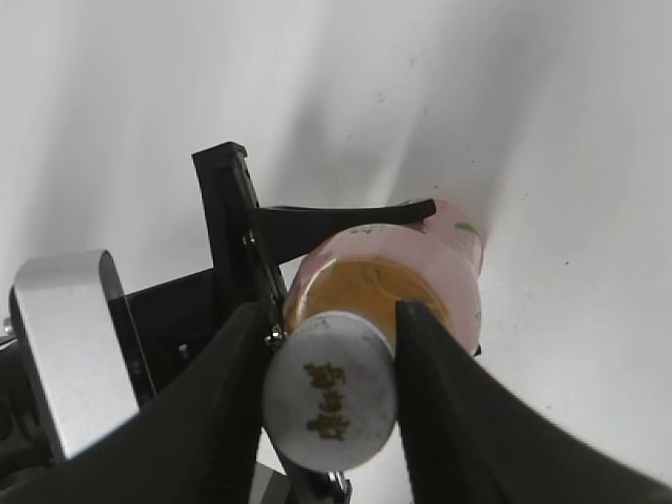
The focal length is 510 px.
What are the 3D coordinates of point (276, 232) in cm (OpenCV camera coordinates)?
(-2.4, 0.0, 19.9)

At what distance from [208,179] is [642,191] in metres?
0.232

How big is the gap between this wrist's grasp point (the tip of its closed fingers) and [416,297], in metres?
0.031

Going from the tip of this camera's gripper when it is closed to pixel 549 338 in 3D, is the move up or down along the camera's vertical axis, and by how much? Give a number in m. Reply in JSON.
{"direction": "down", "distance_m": 0.037}

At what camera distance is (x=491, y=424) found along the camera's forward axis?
0.072 meters

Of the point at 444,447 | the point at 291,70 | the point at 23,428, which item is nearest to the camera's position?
the point at 444,447

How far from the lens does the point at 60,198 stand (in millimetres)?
398

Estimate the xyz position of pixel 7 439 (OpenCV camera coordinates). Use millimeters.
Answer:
(-126, 79, 197)

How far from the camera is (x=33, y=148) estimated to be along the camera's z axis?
400 mm

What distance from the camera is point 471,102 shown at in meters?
0.306

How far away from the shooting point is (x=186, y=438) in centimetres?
6.9

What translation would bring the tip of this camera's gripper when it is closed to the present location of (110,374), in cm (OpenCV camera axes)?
(-5.8, 1.2, 1.5)

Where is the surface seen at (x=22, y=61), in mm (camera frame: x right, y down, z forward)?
(-239, -130, 393)

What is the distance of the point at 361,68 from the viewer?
1.057ft

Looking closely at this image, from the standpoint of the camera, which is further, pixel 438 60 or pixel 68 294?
pixel 438 60

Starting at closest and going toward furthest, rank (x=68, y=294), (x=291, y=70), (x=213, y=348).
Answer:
(x=213, y=348) → (x=68, y=294) → (x=291, y=70)

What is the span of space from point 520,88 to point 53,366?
0.269m

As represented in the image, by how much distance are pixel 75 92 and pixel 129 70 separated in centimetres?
5.0

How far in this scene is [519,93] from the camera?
0.298 meters

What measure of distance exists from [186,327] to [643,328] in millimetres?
251

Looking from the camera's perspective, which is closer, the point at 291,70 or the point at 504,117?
the point at 504,117

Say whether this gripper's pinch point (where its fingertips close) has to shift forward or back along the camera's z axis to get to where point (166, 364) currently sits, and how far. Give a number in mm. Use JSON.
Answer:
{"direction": "forward", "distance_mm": 61}

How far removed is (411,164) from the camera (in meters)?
0.320

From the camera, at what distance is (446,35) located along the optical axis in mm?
306

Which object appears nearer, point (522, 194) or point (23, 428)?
point (23, 428)

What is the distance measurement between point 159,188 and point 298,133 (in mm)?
114

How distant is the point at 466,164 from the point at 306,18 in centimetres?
13.7
